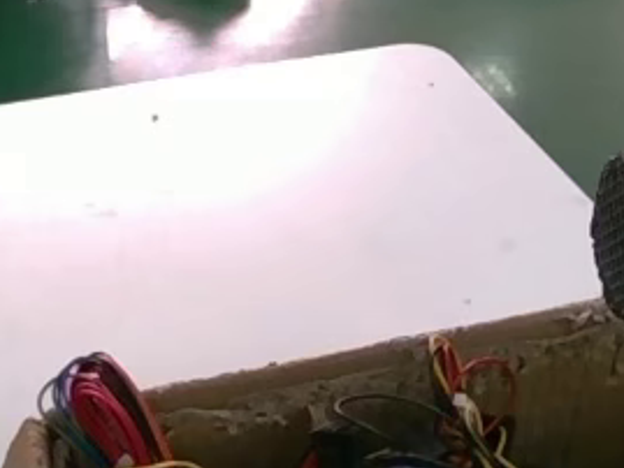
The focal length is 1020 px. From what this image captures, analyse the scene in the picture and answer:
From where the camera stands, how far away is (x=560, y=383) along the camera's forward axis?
44.6 cm

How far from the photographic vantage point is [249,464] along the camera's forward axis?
0.40 m

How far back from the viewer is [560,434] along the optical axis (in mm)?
459

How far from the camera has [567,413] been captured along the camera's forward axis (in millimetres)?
455

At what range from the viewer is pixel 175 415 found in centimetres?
38.9

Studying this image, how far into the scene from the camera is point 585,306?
43.3 cm

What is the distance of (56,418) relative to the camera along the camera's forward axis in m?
0.38

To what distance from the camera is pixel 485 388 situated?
1.424 ft
